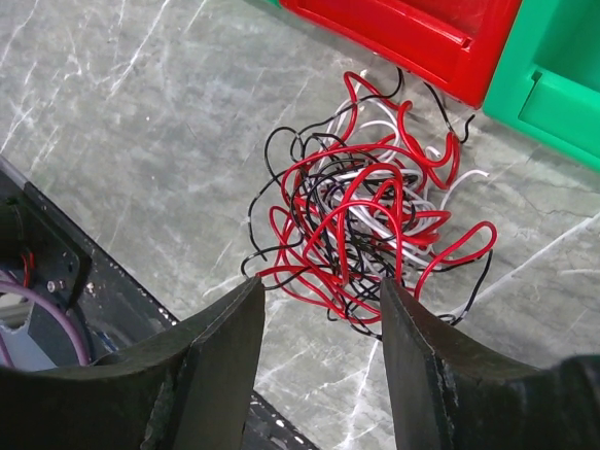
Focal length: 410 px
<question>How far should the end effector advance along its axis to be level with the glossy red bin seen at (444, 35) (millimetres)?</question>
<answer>85</answer>
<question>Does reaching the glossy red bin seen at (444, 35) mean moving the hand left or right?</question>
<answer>right</answer>
